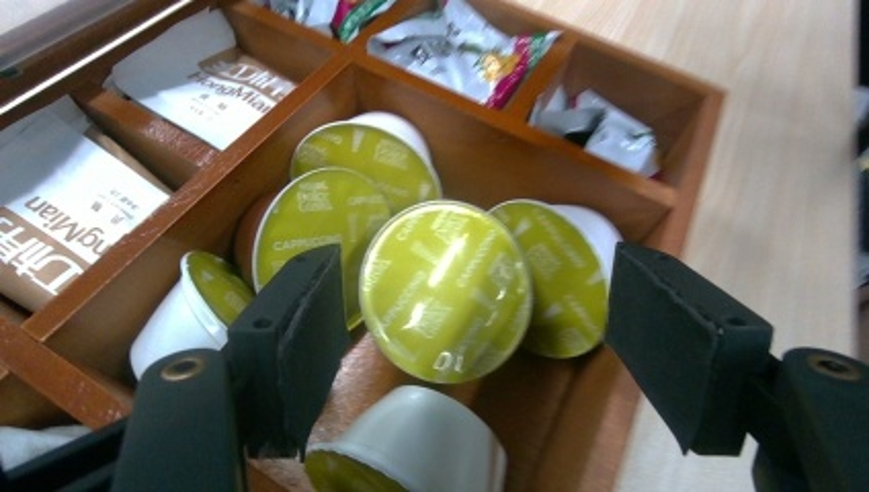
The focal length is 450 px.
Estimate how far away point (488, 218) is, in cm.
13.9
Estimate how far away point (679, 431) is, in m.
0.07
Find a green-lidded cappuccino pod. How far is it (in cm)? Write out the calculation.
Position in the image: (445, 288)
Edges: (446, 201), (446, 382)
Size in pixels = 382 − 201 = 181 px
Real size ≈ 5.3 cm
Distance from the camera = focal length × real size / size in pixels = 450 × 5.3 / 181 = 13.2 cm
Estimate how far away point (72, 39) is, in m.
0.13
